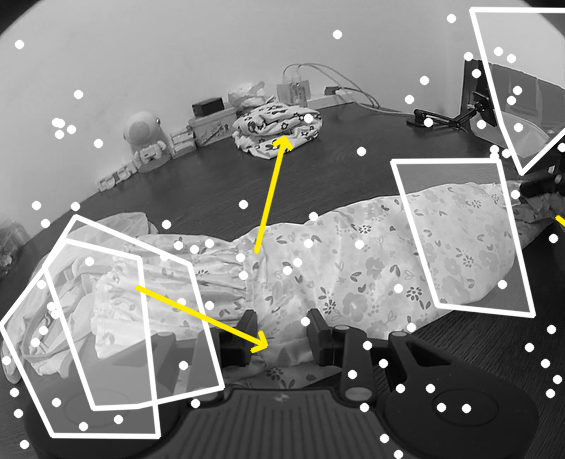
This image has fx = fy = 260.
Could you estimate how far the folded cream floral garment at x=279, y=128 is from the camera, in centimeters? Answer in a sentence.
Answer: The estimated depth of the folded cream floral garment at x=279, y=128 from the camera is 40.3 centimetres.
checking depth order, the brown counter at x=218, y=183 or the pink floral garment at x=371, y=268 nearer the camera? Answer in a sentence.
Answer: Depth-wise, of the brown counter at x=218, y=183 and the pink floral garment at x=371, y=268, the nearer is the pink floral garment.
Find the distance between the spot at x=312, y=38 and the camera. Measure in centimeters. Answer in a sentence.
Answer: Relative to the camera, the spot at x=312, y=38 sits at a depth of 52.7 centimetres.
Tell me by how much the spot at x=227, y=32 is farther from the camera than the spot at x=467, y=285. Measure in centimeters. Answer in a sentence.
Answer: The front-to-back separation from the spot at x=467, y=285 back to the spot at x=227, y=32 is 29.8 centimetres.
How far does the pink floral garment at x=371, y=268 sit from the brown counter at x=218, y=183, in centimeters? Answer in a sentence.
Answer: The segment joining the brown counter at x=218, y=183 and the pink floral garment at x=371, y=268 has a length of 27.0 centimetres.
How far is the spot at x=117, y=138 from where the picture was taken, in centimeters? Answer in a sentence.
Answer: The range from the camera to the spot at x=117, y=138 is 47.0 centimetres.
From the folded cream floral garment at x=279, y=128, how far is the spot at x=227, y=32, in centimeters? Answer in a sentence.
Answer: The Euclidean distance from the folded cream floral garment at x=279, y=128 to the spot at x=227, y=32 measures 33.9 centimetres.
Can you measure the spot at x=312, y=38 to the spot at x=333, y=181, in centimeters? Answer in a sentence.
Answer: The Euclidean distance from the spot at x=312, y=38 to the spot at x=333, y=181 measures 54.6 centimetres.
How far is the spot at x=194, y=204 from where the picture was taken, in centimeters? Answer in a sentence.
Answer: The z-distance from the camera to the spot at x=194, y=204 is 32.7 centimetres.
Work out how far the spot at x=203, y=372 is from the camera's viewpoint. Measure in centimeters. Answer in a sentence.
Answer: The spot at x=203, y=372 has a depth from the camera of 6.9 centimetres.
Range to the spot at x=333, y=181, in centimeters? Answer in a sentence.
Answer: The spot at x=333, y=181 sits 30.6 centimetres from the camera.
